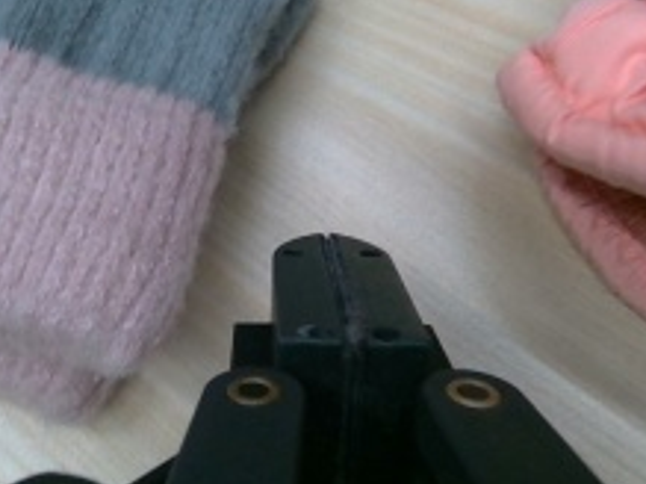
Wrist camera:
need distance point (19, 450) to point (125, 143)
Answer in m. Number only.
0.066
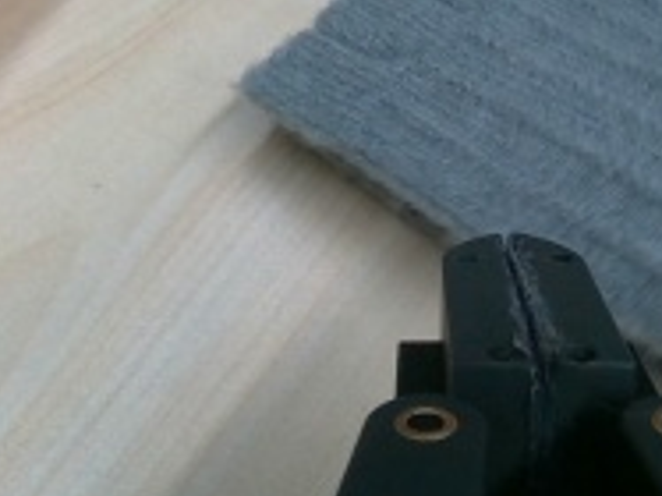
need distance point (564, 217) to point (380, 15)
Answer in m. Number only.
0.064
